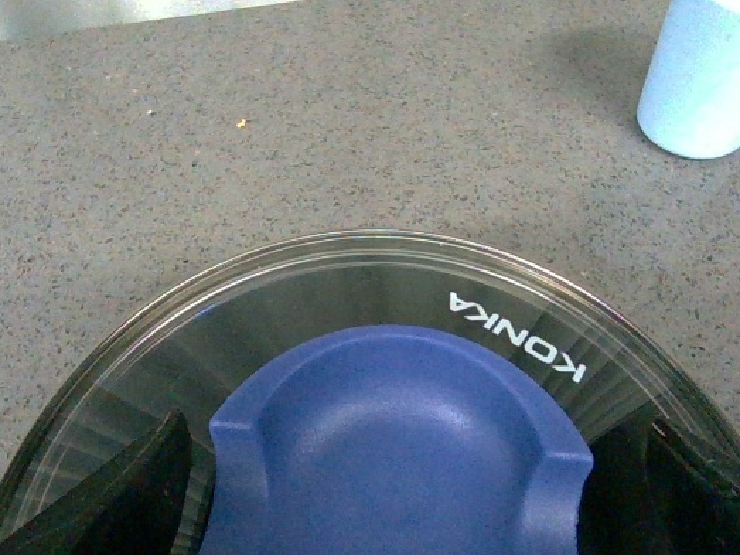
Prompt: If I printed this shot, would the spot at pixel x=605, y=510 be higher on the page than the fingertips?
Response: no

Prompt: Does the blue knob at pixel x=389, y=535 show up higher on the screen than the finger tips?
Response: no

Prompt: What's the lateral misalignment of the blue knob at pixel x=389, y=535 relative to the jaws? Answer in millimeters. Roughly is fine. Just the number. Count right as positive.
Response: -5

